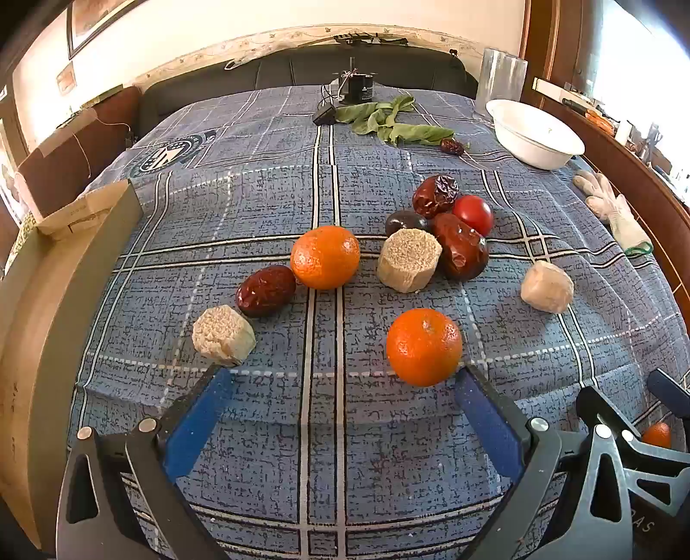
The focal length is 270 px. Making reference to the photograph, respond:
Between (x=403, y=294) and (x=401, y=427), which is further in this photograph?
(x=403, y=294)

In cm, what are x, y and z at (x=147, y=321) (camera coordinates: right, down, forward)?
(-11.8, 1.8, 12.6)

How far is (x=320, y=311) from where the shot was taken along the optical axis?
13.3 centimetres

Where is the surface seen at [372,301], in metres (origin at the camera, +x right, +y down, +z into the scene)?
(0.015, 0.006, 0.136)

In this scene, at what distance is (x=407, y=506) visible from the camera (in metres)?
0.077

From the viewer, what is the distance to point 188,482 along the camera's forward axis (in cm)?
7.8

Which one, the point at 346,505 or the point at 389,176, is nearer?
the point at 346,505

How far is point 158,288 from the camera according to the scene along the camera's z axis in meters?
0.141

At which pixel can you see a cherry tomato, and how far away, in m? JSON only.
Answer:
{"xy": [472, 214], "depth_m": 0.151}

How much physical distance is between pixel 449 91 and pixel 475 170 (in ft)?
3.612

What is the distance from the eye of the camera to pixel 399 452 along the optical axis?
92mm

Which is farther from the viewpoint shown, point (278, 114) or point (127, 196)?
point (278, 114)

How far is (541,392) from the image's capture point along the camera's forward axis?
0.101 metres

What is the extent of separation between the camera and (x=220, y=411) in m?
0.092

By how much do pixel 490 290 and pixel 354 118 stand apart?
27.6 cm

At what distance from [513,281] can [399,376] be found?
102 millimetres

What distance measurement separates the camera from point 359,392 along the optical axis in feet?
0.354

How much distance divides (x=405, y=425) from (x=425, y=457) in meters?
0.017
